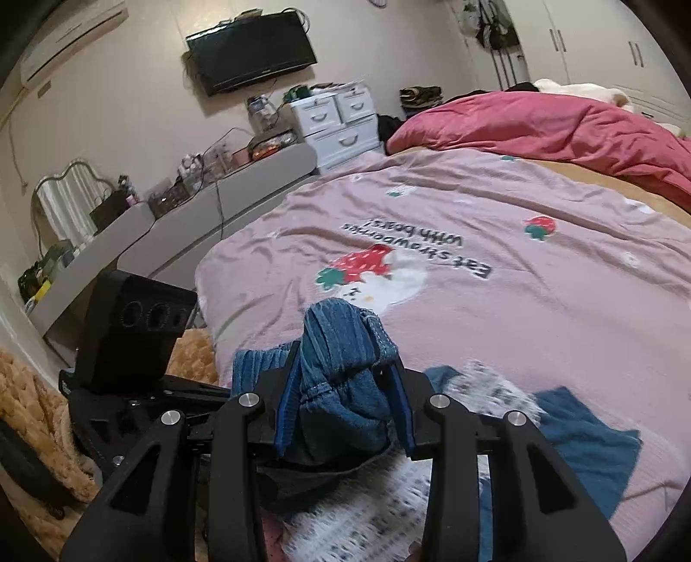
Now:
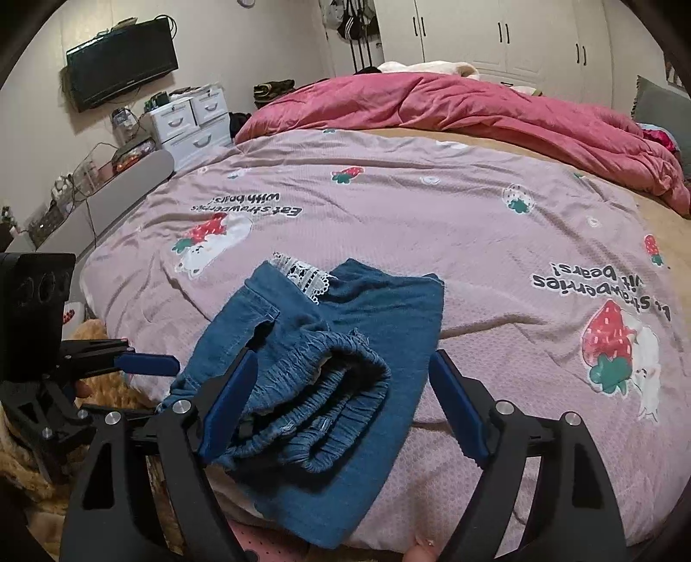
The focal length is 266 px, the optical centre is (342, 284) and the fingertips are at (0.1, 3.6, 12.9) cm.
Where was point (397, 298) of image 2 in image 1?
[602, 459]
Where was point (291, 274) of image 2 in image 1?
[494, 398]
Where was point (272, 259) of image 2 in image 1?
[473, 372]
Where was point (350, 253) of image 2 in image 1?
[558, 365]
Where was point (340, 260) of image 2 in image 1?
[548, 374]
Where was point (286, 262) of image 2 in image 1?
[489, 380]
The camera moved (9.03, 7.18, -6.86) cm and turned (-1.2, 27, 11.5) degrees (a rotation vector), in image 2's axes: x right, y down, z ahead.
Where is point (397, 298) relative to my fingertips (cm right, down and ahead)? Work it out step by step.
Match in image 1: (602, 459)
Lens distortion: too large to triangulate
Depth ≈ 22.0 cm
Right of the camera = (x - centre x) · depth / focal length = (397 - 342) · 22.0 / 266 = 4.5 cm
Down from the camera = (y - centre y) · depth / focal length = (298 - 284) · 22.0 / 266 = 1.2 cm
From the fingertips = (right, down, depth) - fingertips = (4.5, 1.2, 22.0) - (0.1, 3.6, 12.9) = (4.4, -2.4, 9.1) cm
Would the fingertips close on that exact spot? no
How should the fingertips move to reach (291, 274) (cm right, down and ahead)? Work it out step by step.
Match in image 1: (494, 398)
Lens distortion: too large to triangulate
Depth ≈ 24.8 cm
Right of the camera = (x - centre x) · depth / focal length = (291 - 342) · 24.8 / 266 = -4.8 cm
Down from the camera = (y - centre y) · depth / focal length = (274 - 284) · 24.8 / 266 = -0.9 cm
From the fingertips = (right, down, depth) - fingertips = (-4.8, -0.9, 24.8) - (0.1, 3.6, 12.9) = (-4.9, -4.5, 11.9) cm
Would the fingertips close on that exact spot? no
